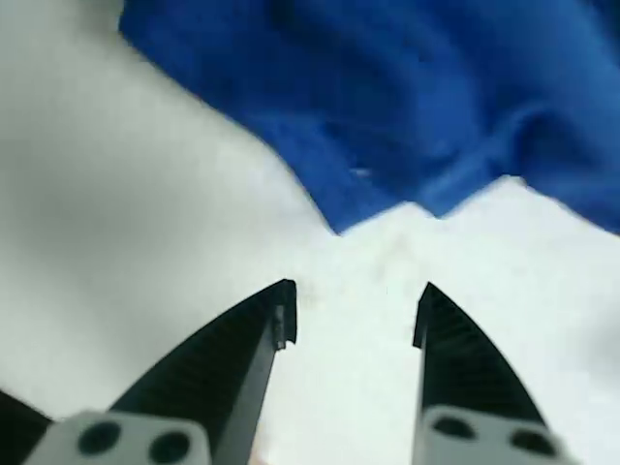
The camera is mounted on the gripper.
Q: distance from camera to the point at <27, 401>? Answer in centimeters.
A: The estimated depth of the point at <27, 401> from the camera is 21.3 centimeters.
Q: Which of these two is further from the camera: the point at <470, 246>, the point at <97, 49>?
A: Given the point at <470, 246> and the point at <97, 49>, the farther one from the lens is the point at <470, 246>.
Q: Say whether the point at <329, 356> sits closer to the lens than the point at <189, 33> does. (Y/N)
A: N
